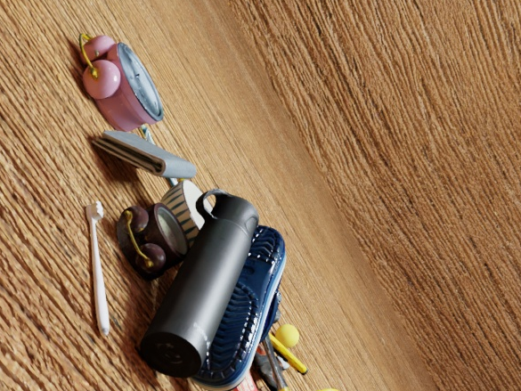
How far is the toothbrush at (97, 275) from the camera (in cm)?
83.3
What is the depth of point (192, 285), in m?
0.878
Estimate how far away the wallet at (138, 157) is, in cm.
104.3
